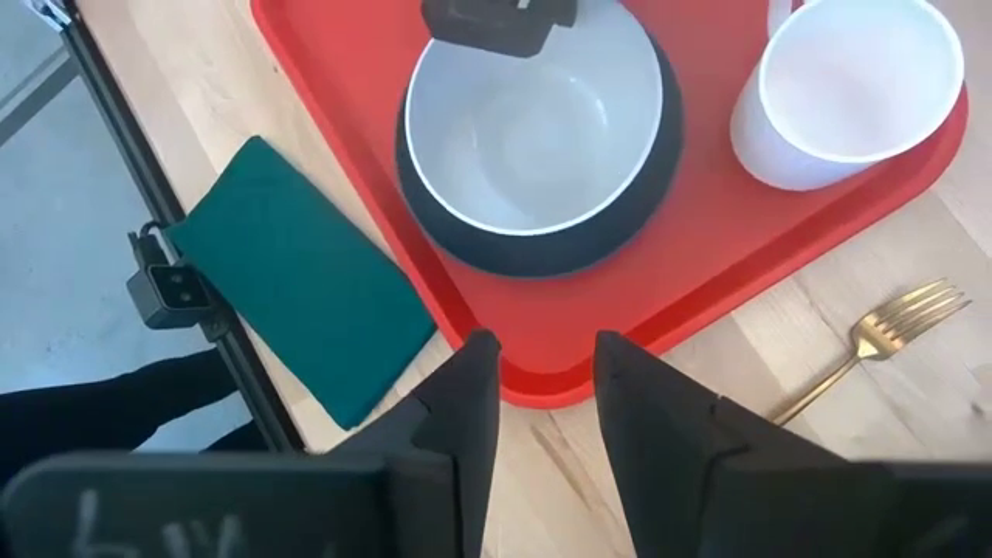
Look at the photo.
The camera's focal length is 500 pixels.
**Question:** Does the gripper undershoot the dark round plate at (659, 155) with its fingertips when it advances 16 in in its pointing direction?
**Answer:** No.

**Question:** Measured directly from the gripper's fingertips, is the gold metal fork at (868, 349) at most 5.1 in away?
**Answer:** No.

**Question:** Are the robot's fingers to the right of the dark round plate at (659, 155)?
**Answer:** No.

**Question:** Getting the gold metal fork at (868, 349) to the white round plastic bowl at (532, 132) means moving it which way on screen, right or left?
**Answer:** Left.

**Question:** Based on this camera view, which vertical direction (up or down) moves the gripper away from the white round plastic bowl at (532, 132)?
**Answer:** Down.

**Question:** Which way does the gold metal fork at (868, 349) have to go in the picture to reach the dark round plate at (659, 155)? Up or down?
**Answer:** Up.

